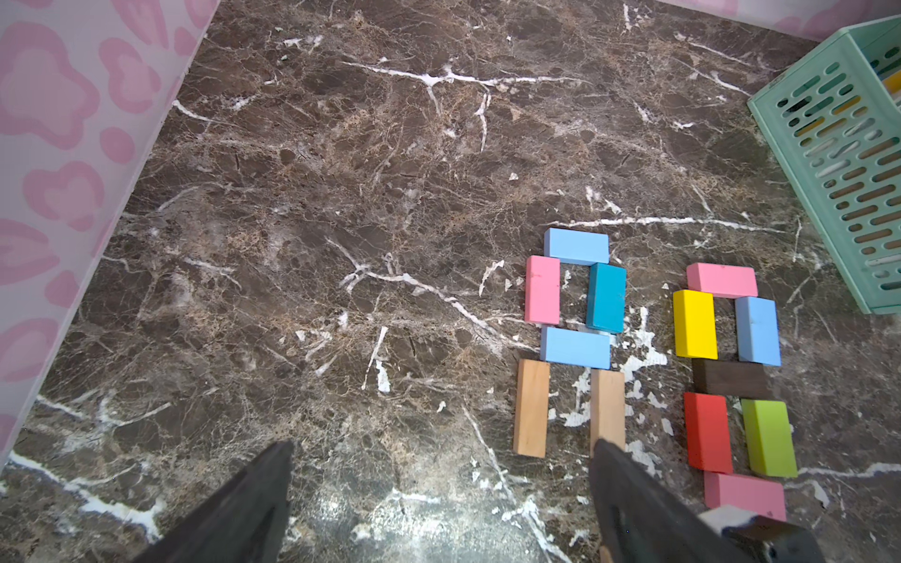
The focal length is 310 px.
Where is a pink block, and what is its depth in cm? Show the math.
Pixel: (730, 282)
Edges: (687, 278), (756, 284)
Apparent size = √((756 - 687)² + (284 - 278)²) = 69 px
True size ≈ 6.6 cm
Distance = focal length · true size / apparent size = 310 · 6.6 / 69 = 29.7 cm
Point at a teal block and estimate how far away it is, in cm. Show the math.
Pixel: (608, 276)
Edges: (604, 330), (608, 264)
Apparent size = √((608 - 604)² + (330 - 264)²) = 66 px
True size ≈ 6.1 cm
Distance = focal length · true size / apparent size = 310 · 6.1 / 66 = 28.7 cm
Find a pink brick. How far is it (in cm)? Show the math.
Pixel: (542, 268)
Edges: (542, 323), (543, 257)
Apparent size = √((543 - 542)² + (323 - 257)²) = 66 px
True size ≈ 6.1 cm
Distance = focal length · true size / apparent size = 310 · 6.1 / 66 = 28.7 cm
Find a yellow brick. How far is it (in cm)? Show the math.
Pixel: (692, 303)
Edges: (675, 326), (714, 323)
Apparent size = √((714 - 675)² + (326 - 323)²) = 39 px
True size ≈ 3.6 cm
Distance = focal length · true size / apparent size = 310 · 3.6 / 39 = 28.6 cm
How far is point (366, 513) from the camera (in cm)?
26.2
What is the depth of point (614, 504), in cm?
8.4
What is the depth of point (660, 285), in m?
0.325
